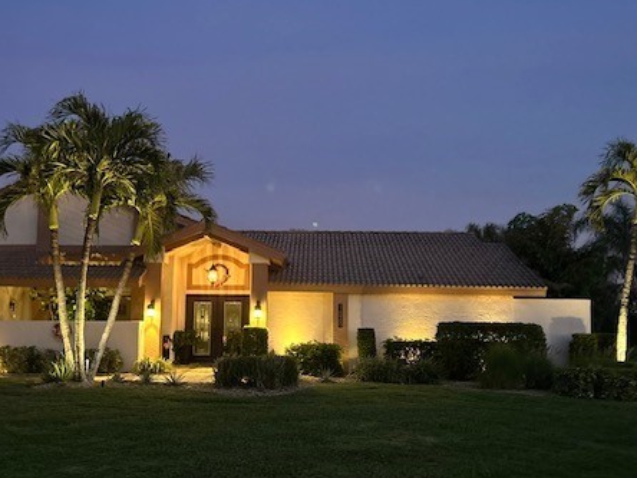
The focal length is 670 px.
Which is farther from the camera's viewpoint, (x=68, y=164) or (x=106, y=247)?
(x=106, y=247)

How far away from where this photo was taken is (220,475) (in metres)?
6.91

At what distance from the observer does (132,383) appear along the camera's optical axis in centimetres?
1611

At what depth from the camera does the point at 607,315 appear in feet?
108

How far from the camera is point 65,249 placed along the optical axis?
22.2 m

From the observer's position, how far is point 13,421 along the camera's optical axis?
10361mm

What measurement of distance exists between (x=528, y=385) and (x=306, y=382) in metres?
5.58

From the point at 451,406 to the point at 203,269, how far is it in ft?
41.3

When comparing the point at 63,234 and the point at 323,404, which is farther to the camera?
the point at 63,234

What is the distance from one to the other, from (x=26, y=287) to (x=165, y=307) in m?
5.06

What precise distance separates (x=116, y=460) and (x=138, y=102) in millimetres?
10703

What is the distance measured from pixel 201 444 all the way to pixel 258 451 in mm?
902

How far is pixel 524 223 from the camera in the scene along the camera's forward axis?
101 ft

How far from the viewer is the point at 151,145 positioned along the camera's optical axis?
52.4ft

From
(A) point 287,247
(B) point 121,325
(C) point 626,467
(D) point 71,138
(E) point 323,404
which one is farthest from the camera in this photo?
(A) point 287,247

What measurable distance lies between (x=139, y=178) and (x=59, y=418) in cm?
684

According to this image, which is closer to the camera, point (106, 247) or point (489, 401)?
point (489, 401)

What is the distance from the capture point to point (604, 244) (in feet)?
103

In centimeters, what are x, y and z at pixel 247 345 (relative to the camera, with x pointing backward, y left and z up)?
(-1957, 210, -313)

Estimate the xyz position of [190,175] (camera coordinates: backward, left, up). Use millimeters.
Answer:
(-18379, 3570, 1749)

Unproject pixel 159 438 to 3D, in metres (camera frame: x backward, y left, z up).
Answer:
(-9.05, 2.19, -2.75)

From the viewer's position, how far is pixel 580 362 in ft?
59.4

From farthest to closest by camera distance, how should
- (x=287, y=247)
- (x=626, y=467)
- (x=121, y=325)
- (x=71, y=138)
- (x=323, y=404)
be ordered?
1. (x=287, y=247)
2. (x=121, y=325)
3. (x=71, y=138)
4. (x=323, y=404)
5. (x=626, y=467)
